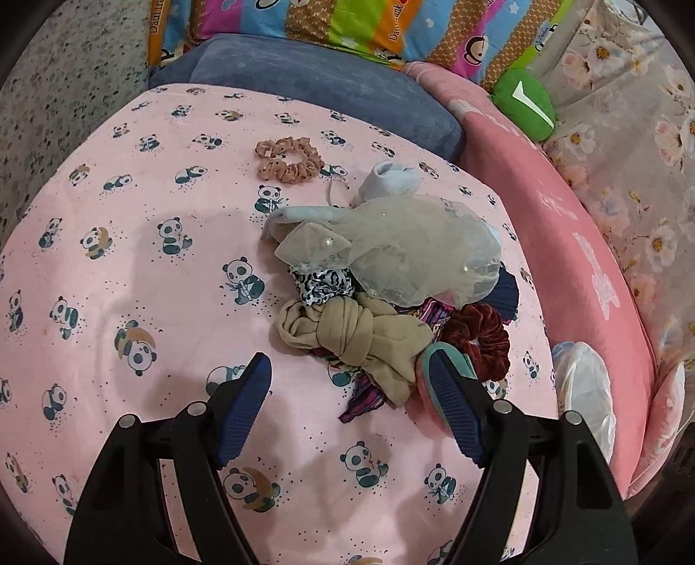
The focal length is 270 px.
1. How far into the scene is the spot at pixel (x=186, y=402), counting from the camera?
5.1 inches.
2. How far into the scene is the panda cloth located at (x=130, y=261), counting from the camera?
6.0 inches.
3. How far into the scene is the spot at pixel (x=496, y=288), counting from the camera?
9.1 inches.
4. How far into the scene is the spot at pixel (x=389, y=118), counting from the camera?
21.4 inches.
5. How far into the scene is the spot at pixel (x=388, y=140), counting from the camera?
14.3 inches.
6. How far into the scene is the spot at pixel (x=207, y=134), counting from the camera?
9.5 inches.
